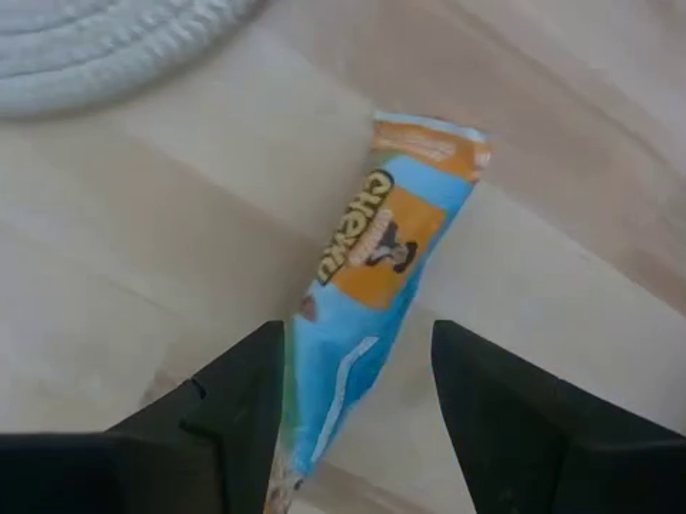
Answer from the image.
Prompt: How much is the distance from the orange-and-blue granola bar at [386, 271] to the point at [169, 377]? Use inches. Reply in plain English.
Response: Approximately 3.3 in.

Prompt: Less than 9.4 in between the lens and the orange-and-blue granola bar at [386, 271]?
Response: yep

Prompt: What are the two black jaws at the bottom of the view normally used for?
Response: They are used for gripping and picking things up.

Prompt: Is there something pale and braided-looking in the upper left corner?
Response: Yes, a pale, braided-looking item with a curved edge is there.

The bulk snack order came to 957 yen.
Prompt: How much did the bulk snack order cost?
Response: The bulk snack order cost 957 yen.

Prompt: Say which is more distant from the camera: the point at [235, 53] or the point at [582, 246]. Reply in plain English.
Response: The point at [582, 246] is the farther one.

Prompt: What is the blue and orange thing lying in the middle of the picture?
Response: It looks like a wrapped chewy granola bar.

